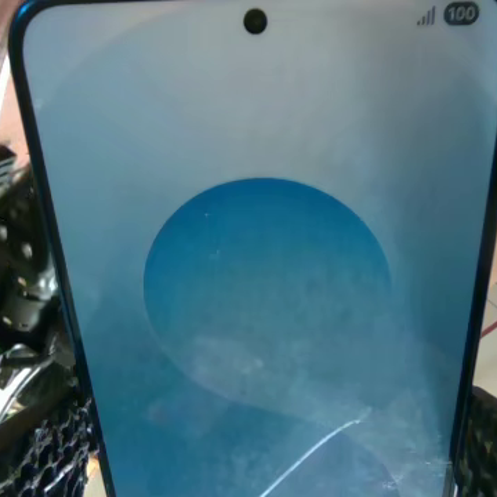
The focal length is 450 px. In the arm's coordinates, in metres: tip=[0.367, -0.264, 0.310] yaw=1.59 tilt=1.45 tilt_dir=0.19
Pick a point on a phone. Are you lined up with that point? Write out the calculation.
Phone: pixel (269, 137)
Spot straight below the gripper: (270, 407)
Error right in the image ≈ 0.045 m
Error up in the image ≈ 0.010 m
Image right, in the arm's axes = (cos(yaw), sin(yaw)) = (cos(1.59), sin(1.59)) = (-0.019, 1.000)
Image up, in the arm's axes = (-sin(yaw), cos(yaw)) = (-1.000, -0.019)
Move = error right * image right + error up * image up = 0.045 * (-0.019, 1.000) + 0.010 * (-1.000, -0.019) = (-0.011, 0.045) m
Goal = tip + move = (0.367, -0.264) + (-0.011, 0.045) = (0.356, -0.219) m
Distance to move = sqrt((-0.011)^2 + 0.045^2) = 0.046 m
Lined up (within 0.02 m)? 0.046 >= 0.02, so no
